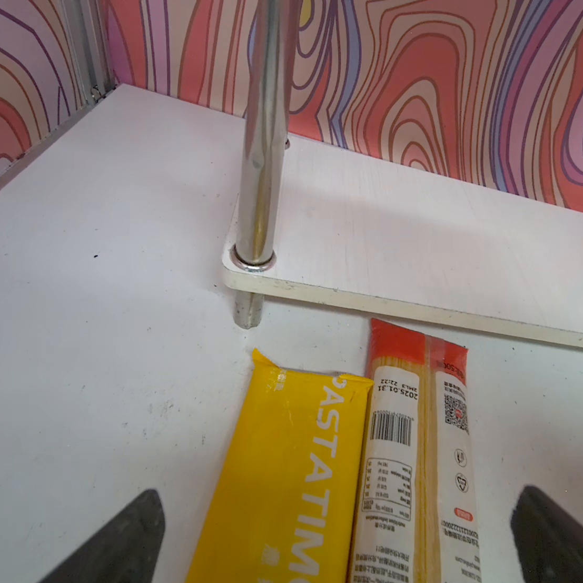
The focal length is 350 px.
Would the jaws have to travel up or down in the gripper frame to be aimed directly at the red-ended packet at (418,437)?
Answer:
Down
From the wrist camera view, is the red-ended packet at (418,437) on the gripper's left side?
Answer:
Nope
